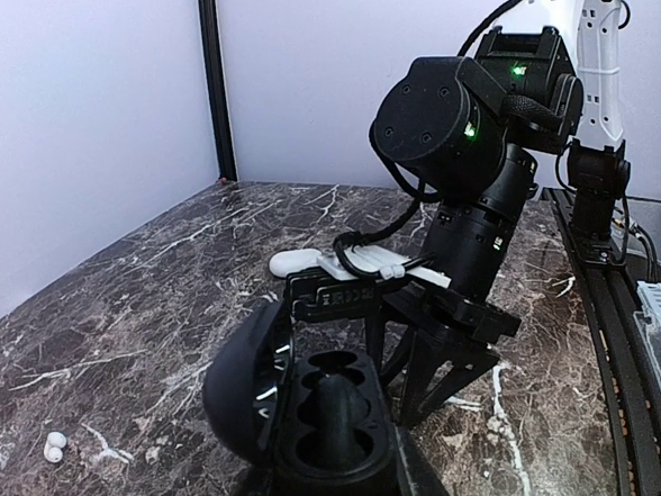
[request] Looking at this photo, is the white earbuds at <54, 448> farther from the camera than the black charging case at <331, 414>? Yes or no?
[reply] yes
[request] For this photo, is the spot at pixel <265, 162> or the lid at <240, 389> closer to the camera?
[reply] the lid at <240, 389>
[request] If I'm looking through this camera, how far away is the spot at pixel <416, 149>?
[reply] 0.186 metres
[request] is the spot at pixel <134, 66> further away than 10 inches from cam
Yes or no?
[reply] yes
